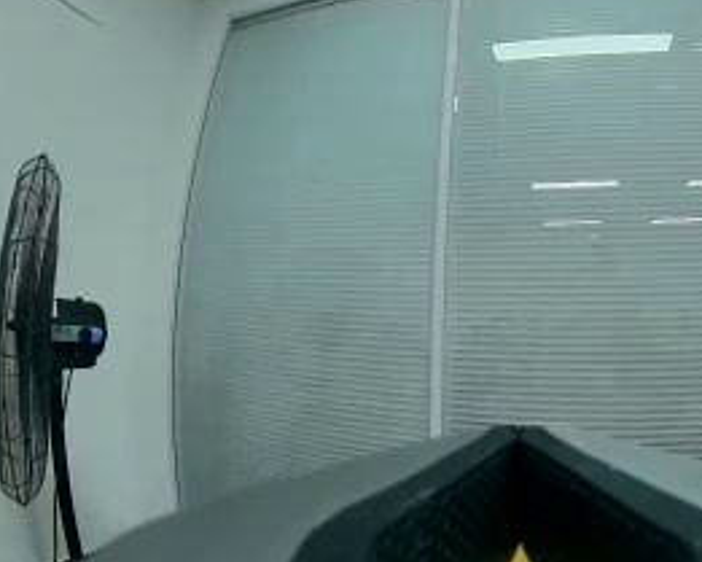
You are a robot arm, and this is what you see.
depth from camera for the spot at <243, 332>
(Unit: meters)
1.451
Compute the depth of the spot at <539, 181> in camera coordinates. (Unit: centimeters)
98.1
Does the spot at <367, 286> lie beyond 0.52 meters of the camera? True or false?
true
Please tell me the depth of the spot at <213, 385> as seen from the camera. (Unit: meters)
1.510
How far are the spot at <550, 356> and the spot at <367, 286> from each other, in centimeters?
55.6
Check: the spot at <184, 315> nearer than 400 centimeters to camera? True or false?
true
